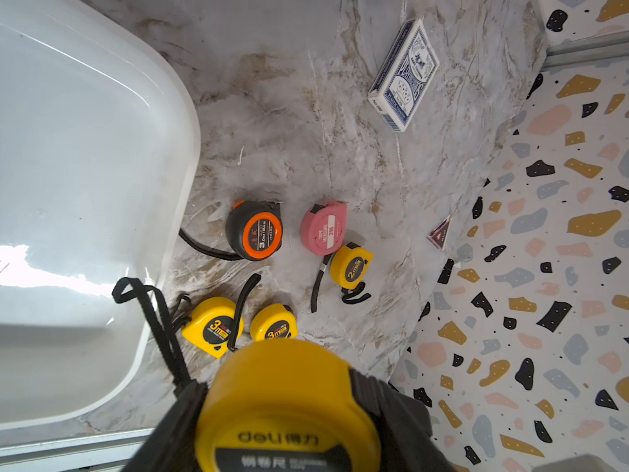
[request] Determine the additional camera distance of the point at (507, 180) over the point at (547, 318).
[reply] 9.5 cm
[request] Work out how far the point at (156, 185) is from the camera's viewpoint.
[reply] 21.8 cm
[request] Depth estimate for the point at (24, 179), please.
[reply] 16.7 cm
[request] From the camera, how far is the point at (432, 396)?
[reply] 58.8 cm
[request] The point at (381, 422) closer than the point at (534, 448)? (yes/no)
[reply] yes
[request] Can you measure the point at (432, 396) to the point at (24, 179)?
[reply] 71.8 cm
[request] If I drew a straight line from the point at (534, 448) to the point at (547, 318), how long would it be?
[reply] 20.4 cm
